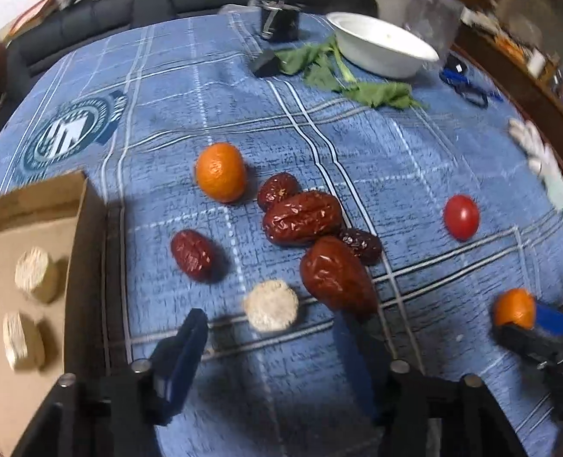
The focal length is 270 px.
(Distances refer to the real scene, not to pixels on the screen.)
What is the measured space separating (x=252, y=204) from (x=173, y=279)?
65 millimetres

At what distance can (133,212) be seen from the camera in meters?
0.152

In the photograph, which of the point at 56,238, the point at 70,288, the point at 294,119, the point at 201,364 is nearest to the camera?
the point at 70,288

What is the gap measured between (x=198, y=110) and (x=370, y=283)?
0.634 feet

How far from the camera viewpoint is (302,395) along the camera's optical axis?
0.362 ft

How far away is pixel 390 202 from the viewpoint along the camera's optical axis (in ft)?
0.563

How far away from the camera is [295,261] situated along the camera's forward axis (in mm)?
146

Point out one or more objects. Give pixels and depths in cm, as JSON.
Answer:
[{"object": "tomato", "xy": [461, 217], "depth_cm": 15.0}, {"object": "pale round slice", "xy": [271, 306], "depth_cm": 11.8}, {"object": "big date", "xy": [336, 278], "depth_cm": 11.8}, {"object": "cardboard tray", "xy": [94, 223], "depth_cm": 12.7}]

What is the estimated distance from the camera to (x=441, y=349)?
12.4cm

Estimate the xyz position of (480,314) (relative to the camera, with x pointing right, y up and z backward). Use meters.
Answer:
(0.136, -0.055, -0.136)

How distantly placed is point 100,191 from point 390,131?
229 millimetres

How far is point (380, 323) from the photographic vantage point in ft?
0.433

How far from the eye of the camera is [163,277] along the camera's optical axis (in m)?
0.134

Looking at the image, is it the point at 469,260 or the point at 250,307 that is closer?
the point at 250,307

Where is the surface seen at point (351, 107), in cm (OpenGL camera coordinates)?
(6.0, 10.4, -20.8)

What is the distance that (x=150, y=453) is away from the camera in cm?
3.9

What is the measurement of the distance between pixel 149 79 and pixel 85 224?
0.697 ft

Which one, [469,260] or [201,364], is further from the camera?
[469,260]
